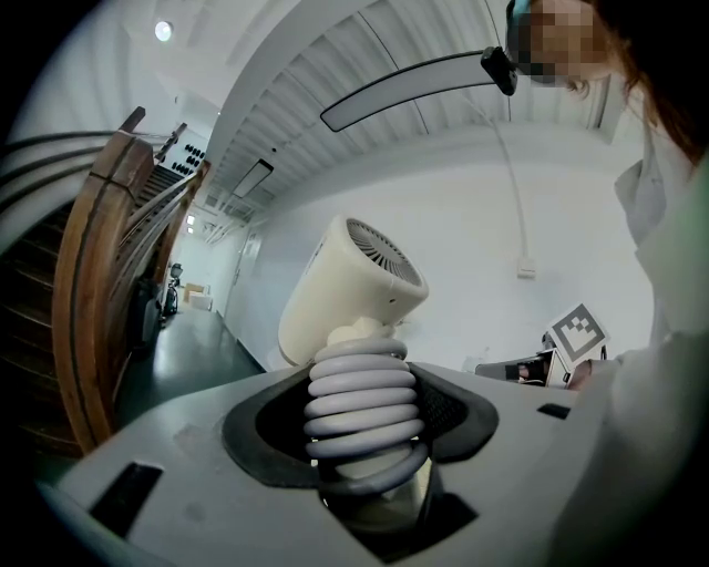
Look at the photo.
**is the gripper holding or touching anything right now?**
yes, it seems to be holding a cream-colored device with a round vented grille.

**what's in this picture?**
a fisheye view of a cream-colored device with a round vented end above a coiled grey gripper part, with a person at the right, a wooden staircase at the left and a long hallway behind.

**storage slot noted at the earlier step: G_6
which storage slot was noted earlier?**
slot G_6

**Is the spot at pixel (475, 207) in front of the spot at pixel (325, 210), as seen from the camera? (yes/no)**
yes

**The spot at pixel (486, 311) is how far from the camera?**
666 mm

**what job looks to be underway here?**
handling a cream vented device

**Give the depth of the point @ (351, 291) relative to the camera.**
90 mm

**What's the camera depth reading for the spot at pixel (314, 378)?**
87 mm

